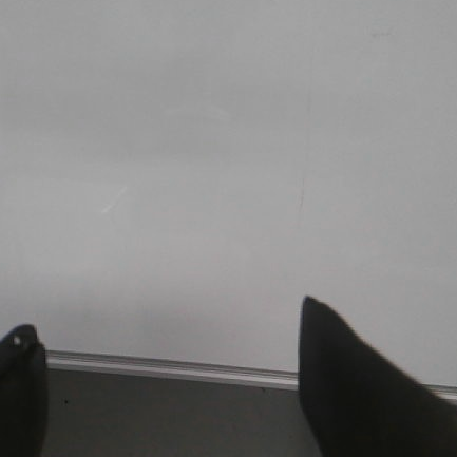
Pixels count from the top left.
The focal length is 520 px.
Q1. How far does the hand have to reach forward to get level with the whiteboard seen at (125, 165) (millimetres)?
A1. Still 195 millimetres.

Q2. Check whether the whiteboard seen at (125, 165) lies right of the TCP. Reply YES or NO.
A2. NO

